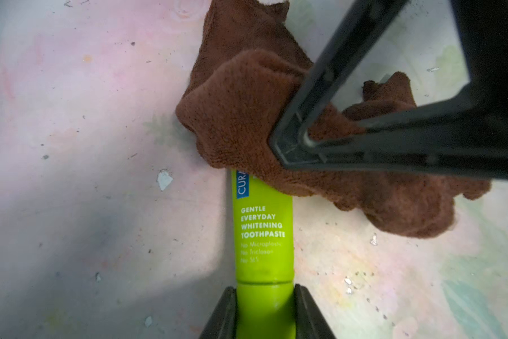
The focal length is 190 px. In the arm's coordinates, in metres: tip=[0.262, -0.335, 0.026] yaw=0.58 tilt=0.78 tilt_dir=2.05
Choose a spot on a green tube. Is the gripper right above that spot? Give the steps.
Green tube: at (262, 207)
Going straight down, the gripper lands at: (266, 284)
Gap right in the picture ≈ -0.003 m
Gap up in the picture ≈ 0.033 m
Picture right, in the arm's axes = (cos(yaw), sin(yaw)) = (cos(0.58), sin(0.58)) = (0.836, 0.548)
Picture up, in the arm's axes = (-sin(yaw), cos(yaw)) = (-0.548, 0.836)
Move = gap right × picture right + gap up × picture up = -0.003 × (0.836, 0.548) + 0.033 × (-0.548, 0.836) = (-0.021, 0.026) m
Goal = tip + move = (0.262, -0.335) + (-0.021, 0.026) = (0.241, -0.309) m
Distance to move = √((-0.021)² + 0.026²) = 0.033 m
Lined up (within 0.02 m)? 0.033 ≥ 0.02, so no
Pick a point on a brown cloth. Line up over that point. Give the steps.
Brown cloth: at (247, 88)
Going straight down, the gripper lands at: (266, 284)
Gap right in the picture ≈ -0.011 m
Gap up in the picture ≈ 0.071 m
Picture right, in the arm's axes = (cos(yaw), sin(yaw)) = (cos(0.58), sin(0.58)) = (0.836, 0.548)
Picture up, in the arm's axes = (-sin(yaw), cos(yaw)) = (-0.548, 0.836)
Move = gap right × picture right + gap up × picture up = -0.011 × (0.836, 0.548) + 0.071 × (-0.548, 0.836) = (-0.048, 0.053) m
Goal = tip + move = (0.262, -0.335) + (-0.048, 0.053) = (0.214, -0.282) m
Distance to move = √((-0.048)² + 0.053²) = 0.072 m
Already lined up (within 0.02 m)? 0.072 ≥ 0.02, so no
